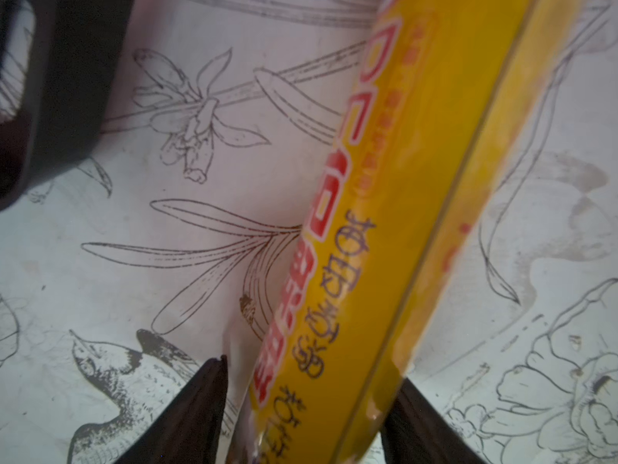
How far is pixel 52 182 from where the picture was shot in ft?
0.277

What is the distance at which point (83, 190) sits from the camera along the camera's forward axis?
0.280 ft

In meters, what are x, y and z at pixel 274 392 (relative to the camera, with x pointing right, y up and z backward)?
(-0.009, -0.038, -0.067)

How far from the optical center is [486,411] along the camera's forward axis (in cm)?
11.1

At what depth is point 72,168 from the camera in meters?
0.084

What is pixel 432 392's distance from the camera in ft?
0.355

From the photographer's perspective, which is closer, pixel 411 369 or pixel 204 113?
pixel 204 113

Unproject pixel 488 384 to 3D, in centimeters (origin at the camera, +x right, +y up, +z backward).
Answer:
(7.3, -5.8, -10.8)

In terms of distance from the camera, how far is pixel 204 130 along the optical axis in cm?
8.3

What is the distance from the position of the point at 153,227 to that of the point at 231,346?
0.050 m

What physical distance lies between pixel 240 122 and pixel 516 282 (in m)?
0.113

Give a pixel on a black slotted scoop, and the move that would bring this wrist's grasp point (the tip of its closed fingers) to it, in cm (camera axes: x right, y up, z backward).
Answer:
(4, 101), offset (-9.4, 8.8, 1.7)

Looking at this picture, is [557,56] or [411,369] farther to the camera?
[411,369]

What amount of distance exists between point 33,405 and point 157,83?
12.9cm

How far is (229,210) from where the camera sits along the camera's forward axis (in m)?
0.089

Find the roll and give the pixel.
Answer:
(406, 200)

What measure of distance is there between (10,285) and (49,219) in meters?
0.030

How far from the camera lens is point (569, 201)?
0.093 metres
